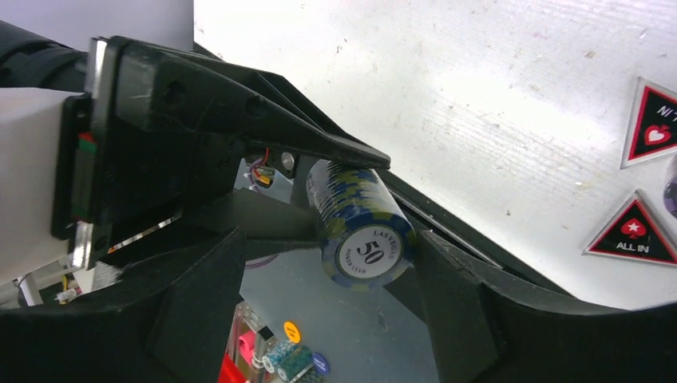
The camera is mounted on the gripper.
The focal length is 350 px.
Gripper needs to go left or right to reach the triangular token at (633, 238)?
Right
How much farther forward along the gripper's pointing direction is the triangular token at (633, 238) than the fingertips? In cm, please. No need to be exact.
Approx. 7 cm
